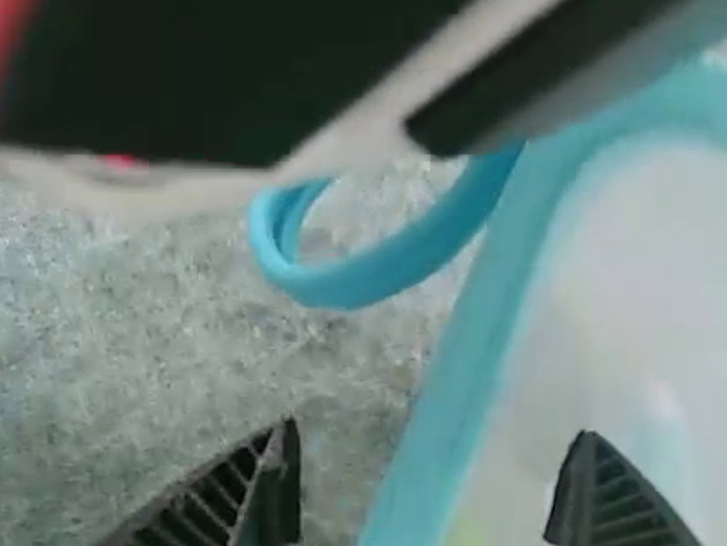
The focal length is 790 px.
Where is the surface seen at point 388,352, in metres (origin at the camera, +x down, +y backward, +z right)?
(0.024, -0.236, 0.008)

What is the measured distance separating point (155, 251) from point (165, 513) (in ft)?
0.455

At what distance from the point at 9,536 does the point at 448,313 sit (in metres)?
0.136

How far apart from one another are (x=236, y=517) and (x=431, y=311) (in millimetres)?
141

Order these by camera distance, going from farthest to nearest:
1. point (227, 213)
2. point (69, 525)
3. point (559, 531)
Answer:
point (227, 213)
point (69, 525)
point (559, 531)

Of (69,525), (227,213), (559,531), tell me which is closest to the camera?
(559,531)

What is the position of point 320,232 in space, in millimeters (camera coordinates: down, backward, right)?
(-12, -246, -13)

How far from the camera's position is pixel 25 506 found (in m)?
0.200

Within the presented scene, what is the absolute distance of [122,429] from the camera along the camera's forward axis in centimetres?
21.2

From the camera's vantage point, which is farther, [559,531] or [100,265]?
[100,265]

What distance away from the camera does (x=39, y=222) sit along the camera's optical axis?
230 millimetres

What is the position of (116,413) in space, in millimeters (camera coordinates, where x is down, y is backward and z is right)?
(38, -214, -67)

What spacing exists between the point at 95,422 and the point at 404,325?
0.304 feet

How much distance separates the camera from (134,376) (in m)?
0.218

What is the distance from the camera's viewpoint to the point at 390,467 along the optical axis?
218 millimetres

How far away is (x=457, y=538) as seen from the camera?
0.218m

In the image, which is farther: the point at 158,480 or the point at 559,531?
the point at 158,480

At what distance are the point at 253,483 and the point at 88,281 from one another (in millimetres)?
131

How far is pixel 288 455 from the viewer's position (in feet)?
0.411

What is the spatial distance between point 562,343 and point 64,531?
0.494ft

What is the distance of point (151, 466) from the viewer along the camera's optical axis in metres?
0.210

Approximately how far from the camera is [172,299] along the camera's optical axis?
22.9cm

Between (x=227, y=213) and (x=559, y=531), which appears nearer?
(x=559, y=531)
